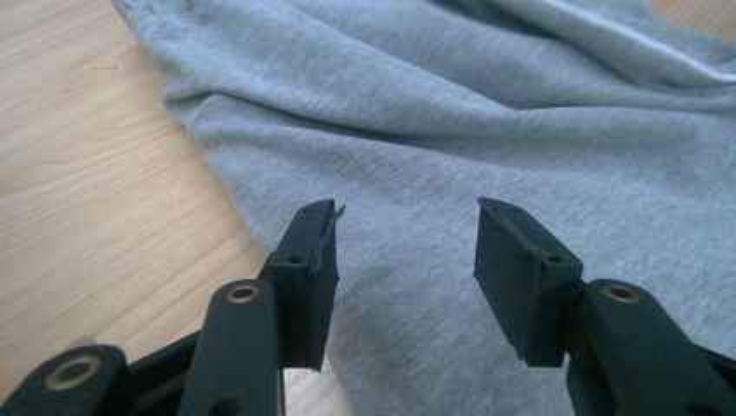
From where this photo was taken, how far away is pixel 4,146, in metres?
Approximately 0.198 metres.

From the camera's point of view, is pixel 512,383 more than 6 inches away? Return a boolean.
False

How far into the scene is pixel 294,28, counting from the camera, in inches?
7.2 inches from the camera.

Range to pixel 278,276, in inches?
Somewhere near 2.8 inches.

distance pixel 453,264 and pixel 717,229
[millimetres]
Approximately 113 millimetres.

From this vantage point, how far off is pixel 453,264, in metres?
The depth is 0.134 metres.

